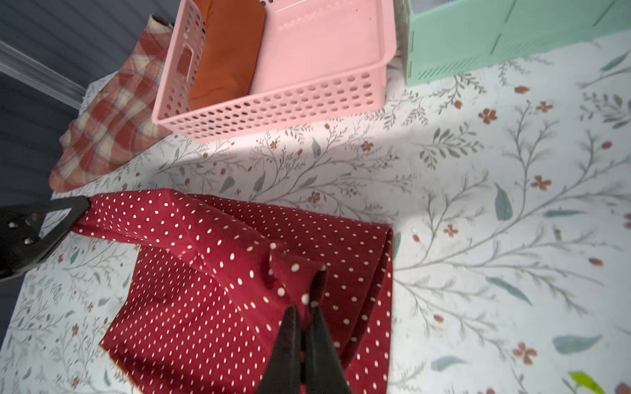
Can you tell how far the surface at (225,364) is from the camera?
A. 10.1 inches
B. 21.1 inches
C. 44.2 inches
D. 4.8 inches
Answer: A
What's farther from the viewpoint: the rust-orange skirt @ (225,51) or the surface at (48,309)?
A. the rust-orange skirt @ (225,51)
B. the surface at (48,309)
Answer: B
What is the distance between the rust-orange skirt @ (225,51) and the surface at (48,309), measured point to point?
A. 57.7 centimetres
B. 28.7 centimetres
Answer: A
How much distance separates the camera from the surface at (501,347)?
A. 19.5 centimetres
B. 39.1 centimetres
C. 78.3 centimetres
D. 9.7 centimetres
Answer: A
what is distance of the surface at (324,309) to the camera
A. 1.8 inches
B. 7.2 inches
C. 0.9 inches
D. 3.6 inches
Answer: B
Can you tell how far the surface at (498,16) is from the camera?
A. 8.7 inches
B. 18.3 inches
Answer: A
